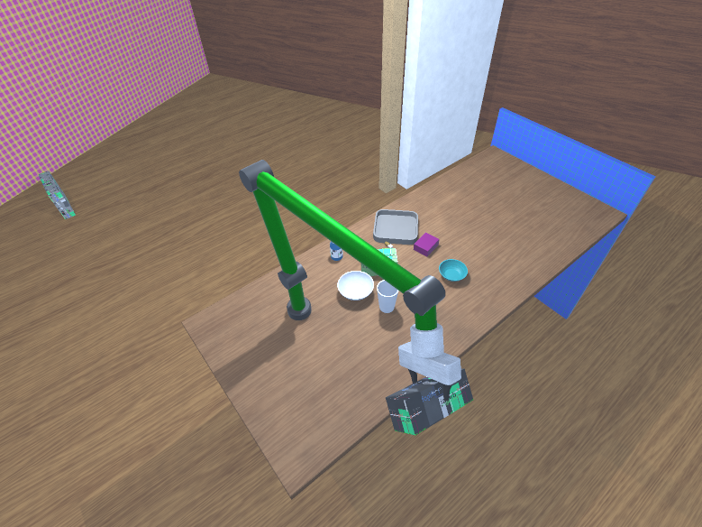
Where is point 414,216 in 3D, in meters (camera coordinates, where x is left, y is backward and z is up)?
(-0.261, -1.703, 0.193)

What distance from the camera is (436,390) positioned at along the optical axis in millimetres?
911

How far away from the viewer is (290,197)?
101.3 centimetres

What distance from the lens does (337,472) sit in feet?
5.762

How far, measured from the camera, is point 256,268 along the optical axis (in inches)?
99.77

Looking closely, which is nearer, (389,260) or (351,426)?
(389,260)

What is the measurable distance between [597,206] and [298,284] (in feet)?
4.251

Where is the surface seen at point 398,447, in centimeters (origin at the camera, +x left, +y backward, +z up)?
(-20.7, -181.7, -79.4)

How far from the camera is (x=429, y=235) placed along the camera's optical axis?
5.242 ft

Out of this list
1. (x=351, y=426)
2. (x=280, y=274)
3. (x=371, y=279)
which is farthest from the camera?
(x=371, y=279)

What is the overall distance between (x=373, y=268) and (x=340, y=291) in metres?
0.518

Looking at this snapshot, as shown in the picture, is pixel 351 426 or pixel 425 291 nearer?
pixel 425 291

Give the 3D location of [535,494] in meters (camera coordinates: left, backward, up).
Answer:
(-0.739, -1.679, -0.924)

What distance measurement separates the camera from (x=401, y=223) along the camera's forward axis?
66.57 inches

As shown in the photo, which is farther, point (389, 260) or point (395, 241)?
point (395, 241)

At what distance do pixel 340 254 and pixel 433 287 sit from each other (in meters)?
0.715

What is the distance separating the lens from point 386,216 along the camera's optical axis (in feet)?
5.651

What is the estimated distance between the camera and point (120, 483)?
1753mm

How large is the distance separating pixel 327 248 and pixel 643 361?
1672 mm

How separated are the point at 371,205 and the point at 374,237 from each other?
1.304 meters

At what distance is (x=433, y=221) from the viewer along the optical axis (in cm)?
169.7

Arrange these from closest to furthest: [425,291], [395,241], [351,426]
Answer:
[425,291], [351,426], [395,241]

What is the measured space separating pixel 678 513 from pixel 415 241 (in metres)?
1.458
